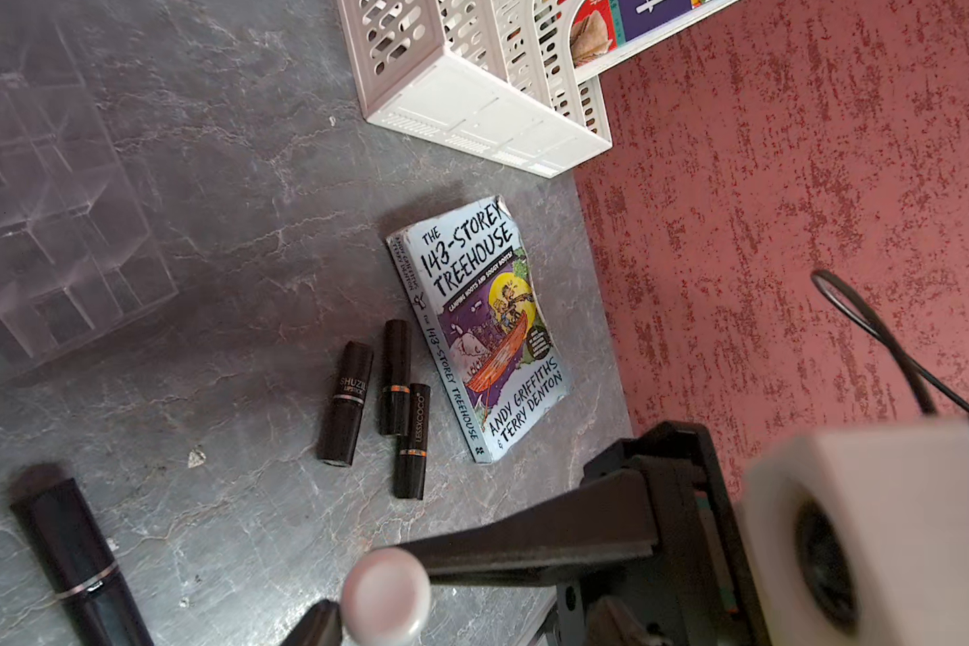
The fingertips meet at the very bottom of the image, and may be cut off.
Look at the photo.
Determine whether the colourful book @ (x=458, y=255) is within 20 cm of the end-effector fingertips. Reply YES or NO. NO
